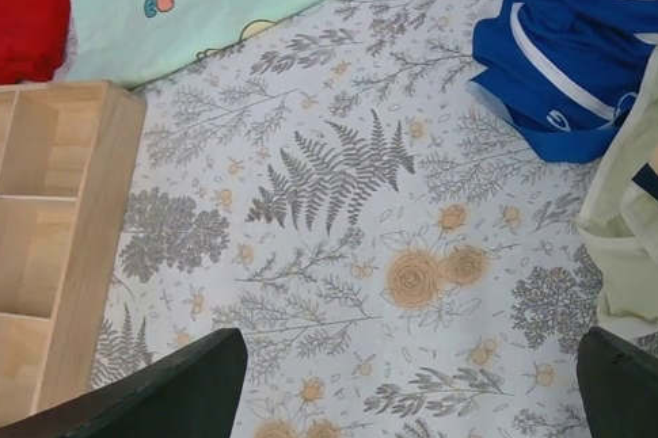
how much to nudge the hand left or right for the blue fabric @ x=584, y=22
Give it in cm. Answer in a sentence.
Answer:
For the fingers to line up with the blue fabric @ x=584, y=22, the hand should shift 11.6 centimetres to the right.
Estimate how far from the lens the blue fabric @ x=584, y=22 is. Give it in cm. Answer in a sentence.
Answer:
Along the camera's viewing axis, the blue fabric @ x=584, y=22 is 39.3 centimetres out.
